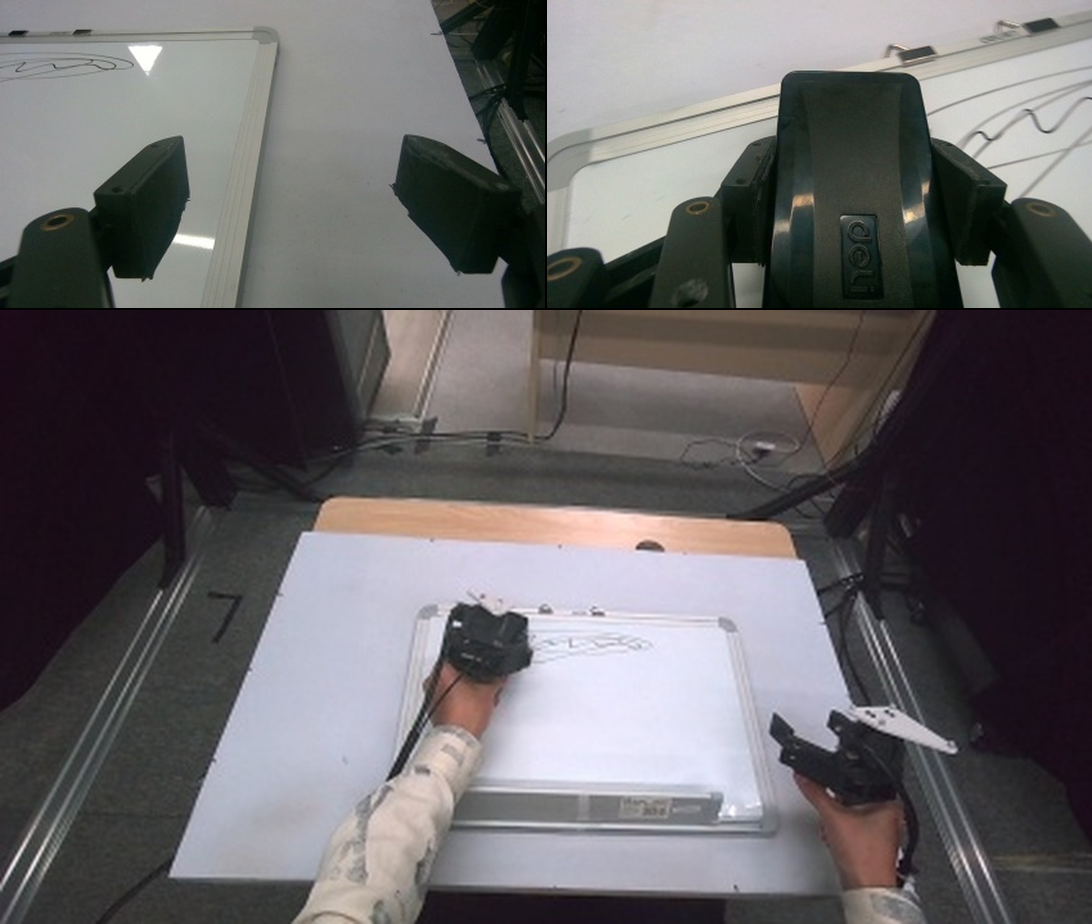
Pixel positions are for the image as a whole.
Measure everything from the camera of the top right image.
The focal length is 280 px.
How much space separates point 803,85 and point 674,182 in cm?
6.6

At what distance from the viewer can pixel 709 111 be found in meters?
0.124

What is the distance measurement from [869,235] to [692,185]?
75 mm

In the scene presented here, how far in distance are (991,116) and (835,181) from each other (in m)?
0.092

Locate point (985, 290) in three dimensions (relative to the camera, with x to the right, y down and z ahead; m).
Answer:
(0.056, 0.046, 0.091)

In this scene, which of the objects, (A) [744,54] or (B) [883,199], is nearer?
(B) [883,199]

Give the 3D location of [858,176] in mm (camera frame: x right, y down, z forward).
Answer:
(11, 6, 75)

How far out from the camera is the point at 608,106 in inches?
5.47

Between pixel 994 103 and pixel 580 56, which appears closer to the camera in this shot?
pixel 994 103

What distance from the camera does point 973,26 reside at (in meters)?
0.166

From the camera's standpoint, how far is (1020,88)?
131 millimetres

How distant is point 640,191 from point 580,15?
14.0 cm

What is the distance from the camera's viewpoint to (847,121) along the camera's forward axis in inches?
3.27

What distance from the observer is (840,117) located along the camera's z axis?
0.275 ft

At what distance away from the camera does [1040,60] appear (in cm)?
13.9

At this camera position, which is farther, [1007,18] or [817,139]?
[1007,18]

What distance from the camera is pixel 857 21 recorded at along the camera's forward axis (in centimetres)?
16.8

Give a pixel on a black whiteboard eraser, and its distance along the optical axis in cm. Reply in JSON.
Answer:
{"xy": [852, 193], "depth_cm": 7.3}
